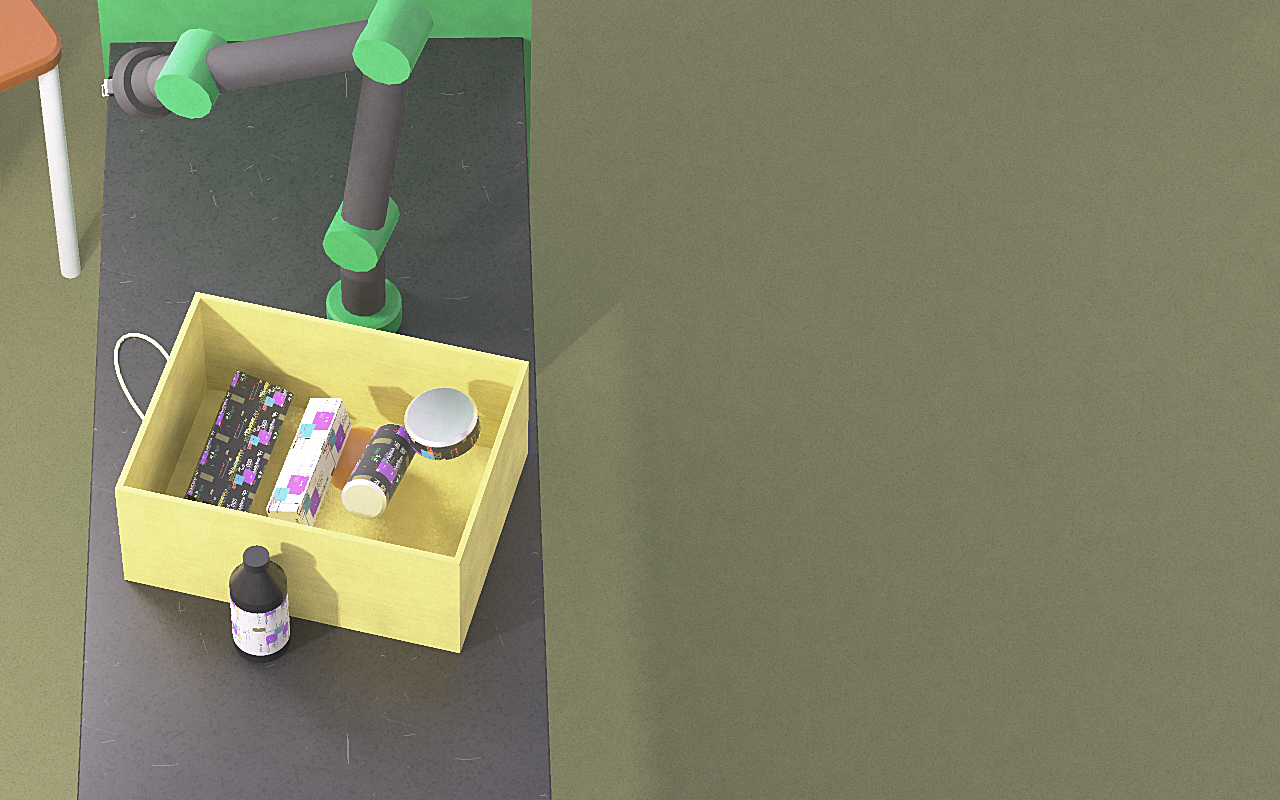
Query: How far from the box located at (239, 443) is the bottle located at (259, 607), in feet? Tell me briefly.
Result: Looks like 0.8 ft.
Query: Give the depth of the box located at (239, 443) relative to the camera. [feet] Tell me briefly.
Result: Approximately 16.7 ft.
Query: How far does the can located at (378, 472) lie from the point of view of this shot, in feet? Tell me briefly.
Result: It's 16.4 ft away.
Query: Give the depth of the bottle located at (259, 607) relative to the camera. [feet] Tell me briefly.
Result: 16.1 ft from the camera.
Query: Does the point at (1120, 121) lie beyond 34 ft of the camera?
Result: no
